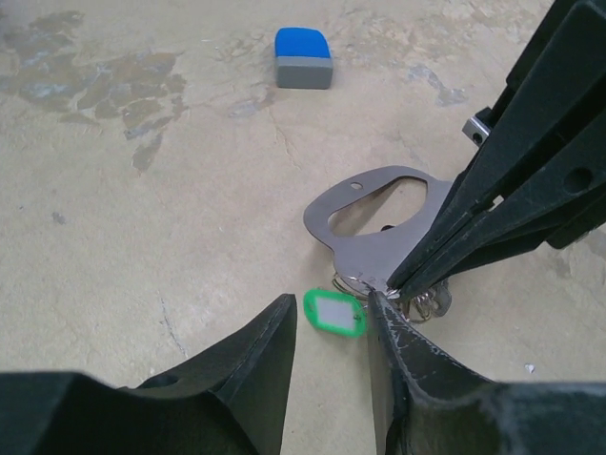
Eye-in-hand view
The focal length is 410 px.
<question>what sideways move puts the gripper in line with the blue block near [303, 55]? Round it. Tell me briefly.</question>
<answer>Measured left/right from the fingertips, the blue block near [303, 55] sits 3 cm left.</answer>
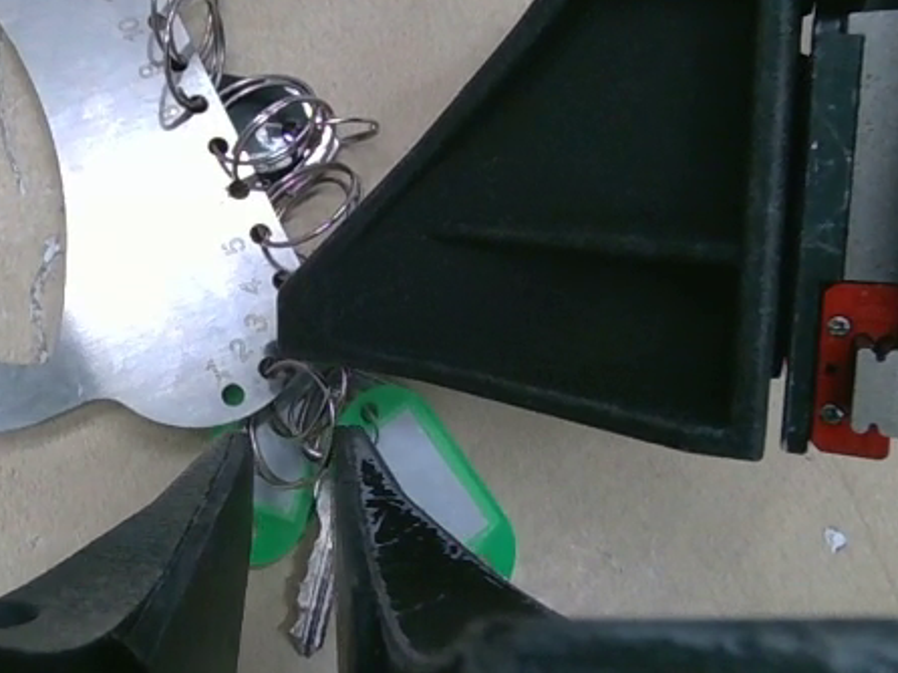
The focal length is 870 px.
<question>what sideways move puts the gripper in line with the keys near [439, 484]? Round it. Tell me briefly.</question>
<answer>Measured left/right from the fingertips, the keys near [439, 484] sits 3 cm right.</answer>
